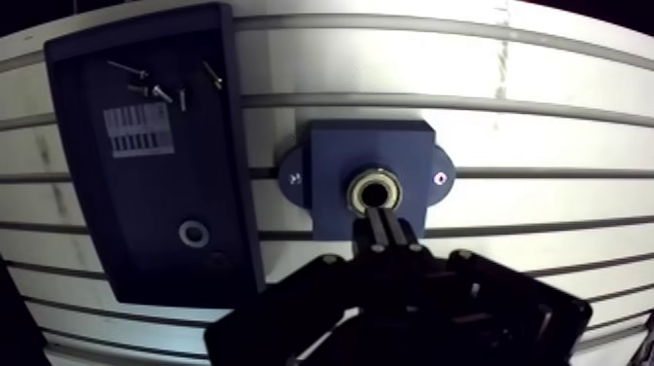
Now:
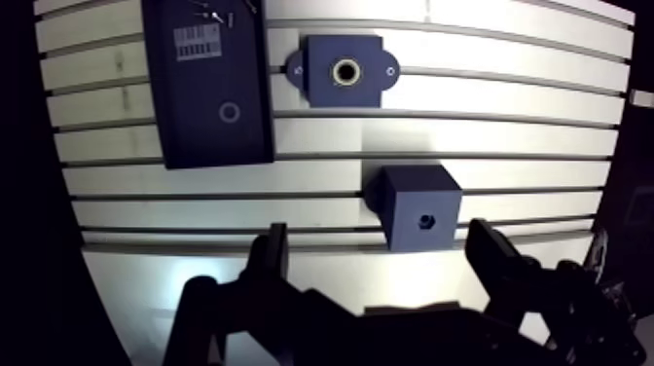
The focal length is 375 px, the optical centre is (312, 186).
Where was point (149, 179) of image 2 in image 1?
[104, 295]
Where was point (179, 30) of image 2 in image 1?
[111, 112]
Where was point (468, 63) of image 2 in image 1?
[549, 159]
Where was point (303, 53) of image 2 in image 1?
[302, 152]
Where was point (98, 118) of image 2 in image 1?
[33, 218]
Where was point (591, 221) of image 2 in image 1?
[647, 316]
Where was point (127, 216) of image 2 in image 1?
[87, 327]
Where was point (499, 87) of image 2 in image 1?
[582, 187]
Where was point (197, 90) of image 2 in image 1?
[145, 200]
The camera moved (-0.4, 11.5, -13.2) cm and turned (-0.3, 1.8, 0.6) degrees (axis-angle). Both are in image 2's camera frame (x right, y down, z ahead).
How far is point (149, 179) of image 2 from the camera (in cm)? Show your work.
Match in image 1: (104, 295)
Lens distortion: too large to triangulate
Estimated depth ~ 43.6 cm
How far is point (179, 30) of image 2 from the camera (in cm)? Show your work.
Match in image 1: (111, 112)
Lens distortion: too large to triangulate
Estimated depth ~ 35.3 cm
